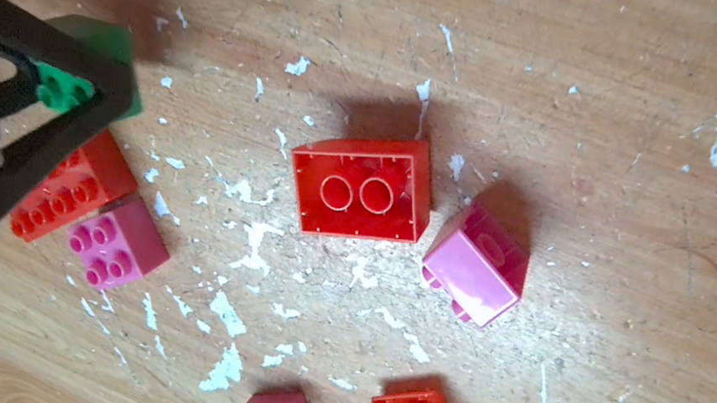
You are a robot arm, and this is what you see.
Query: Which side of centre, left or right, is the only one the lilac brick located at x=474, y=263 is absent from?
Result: left
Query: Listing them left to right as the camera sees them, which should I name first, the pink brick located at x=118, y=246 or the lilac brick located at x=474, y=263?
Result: the pink brick
